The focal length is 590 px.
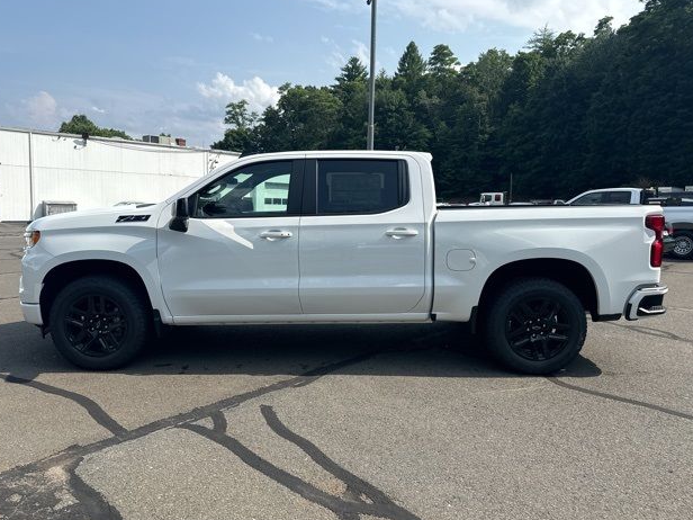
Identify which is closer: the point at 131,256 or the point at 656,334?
the point at 131,256

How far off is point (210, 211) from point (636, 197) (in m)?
13.5

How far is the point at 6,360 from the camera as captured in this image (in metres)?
5.77

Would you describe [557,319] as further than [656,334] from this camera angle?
No

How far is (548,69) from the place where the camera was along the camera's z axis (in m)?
63.8

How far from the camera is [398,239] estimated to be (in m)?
5.20

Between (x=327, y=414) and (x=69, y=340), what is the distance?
2645mm

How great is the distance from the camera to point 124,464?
11.7 ft

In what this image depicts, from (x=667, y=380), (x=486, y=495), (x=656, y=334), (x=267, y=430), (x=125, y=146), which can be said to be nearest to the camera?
(x=486, y=495)

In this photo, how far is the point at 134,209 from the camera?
5508mm

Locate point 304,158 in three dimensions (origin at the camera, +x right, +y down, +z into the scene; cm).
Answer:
(-39, -94, 546)

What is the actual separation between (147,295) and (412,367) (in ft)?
8.42

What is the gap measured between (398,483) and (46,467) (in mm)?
2111

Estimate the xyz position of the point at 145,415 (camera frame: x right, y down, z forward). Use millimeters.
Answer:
(-1489, 1155, 4363)

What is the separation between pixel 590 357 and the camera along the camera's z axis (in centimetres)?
598

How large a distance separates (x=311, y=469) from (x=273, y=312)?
6.66 ft

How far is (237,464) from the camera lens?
3.59 m

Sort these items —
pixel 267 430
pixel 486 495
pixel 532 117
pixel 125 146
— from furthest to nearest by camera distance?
pixel 532 117, pixel 125 146, pixel 267 430, pixel 486 495

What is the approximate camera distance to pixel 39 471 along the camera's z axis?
3494 mm

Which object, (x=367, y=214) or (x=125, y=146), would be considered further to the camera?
(x=125, y=146)

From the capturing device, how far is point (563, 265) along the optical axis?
212 inches

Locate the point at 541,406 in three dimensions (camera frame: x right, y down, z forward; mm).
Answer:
(1510, 1136, 4571)

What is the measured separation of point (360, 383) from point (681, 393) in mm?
2662
